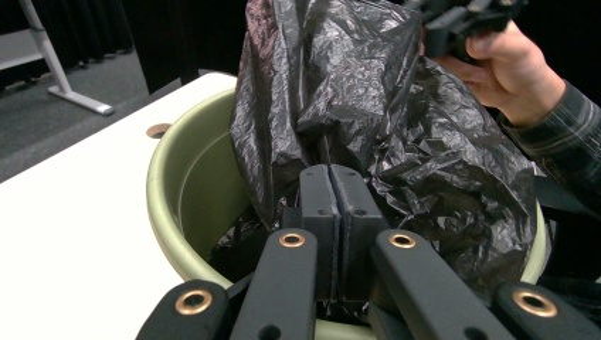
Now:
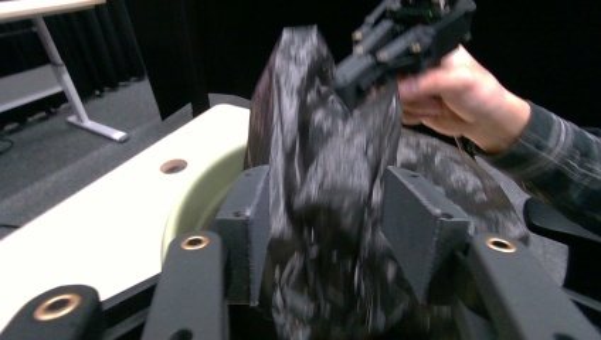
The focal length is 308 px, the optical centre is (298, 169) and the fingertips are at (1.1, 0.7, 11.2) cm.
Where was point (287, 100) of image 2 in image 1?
[288, 17]
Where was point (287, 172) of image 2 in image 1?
[288, 91]
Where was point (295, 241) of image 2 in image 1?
[304, 160]
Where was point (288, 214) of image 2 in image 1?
[295, 132]
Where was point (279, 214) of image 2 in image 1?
[286, 131]
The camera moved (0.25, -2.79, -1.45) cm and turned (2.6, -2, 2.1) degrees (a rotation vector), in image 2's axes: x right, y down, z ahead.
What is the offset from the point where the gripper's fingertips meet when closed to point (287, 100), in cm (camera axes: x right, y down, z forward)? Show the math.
In image 1: (288, 17)
Lens distortion: small
Corrected for the turn = (288, 17) rotated by (-2.6, 2, -2.1) degrees = (294, 34)
Parallax in y = 34 − 100 = -66 px
Pixels from centre = 34 − 169 = -135 px
Depth = (focal length × move down − pixels from centre × move ahead) / parallax = (308 × (-2.79) − (-135) × (-1.45)) / (-66) = (-859.32 − 195.75) / (-66) = -1055.07 / (-66) = 16.0 cm
Right of the camera = (x − centre x) × depth / focal length = (287 − 298) × 16.0 / 308 = -0.6 cm
Down from the camera = (y − centre y) × depth / focal length = (100 − 169) × 16.0 / 308 = -3.6 cm
Offset = (right, down, depth) − fingertips = (-0.6, -3.6, 16.0) − (1.1, 0.7, 11.2) = (-1.7, -4.3, 4.8) cm
Between the fingers? no
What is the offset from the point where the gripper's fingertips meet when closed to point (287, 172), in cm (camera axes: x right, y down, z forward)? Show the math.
In image 1: (288, 91)
Lens distortion: small
Corrected for the turn = (288, 91) rotated by (-2.6, 2, -2.1) degrees = (296, 106)
Parallax in y = 106 − 172 = -66 px
Pixels from centre = 106 − 169 = -63 px
Depth = (focal length × move down − pixels from centre × move ahead) / parallax = (308 × (-2.79) − (-63) × (-1.45)) / (-66) = (-859.32 − 91.35) / (-66) = -950.67 / (-66) = 14.4 cm
Right of the camera = (x − centre x) × depth / focal length = (287 − 298) × 14.4 / 308 = -0.5 cm
Down from the camera = (y − centre y) × depth / focal length = (172 − 169) × 14.4 / 308 = 0.1 cm
Offset = (right, down, depth) − fingertips = (-0.5, 0.1, 14.4) − (1.1, 0.7, 11.2) = (-1.6, -0.6, 3.2) cm
Between the fingers? no
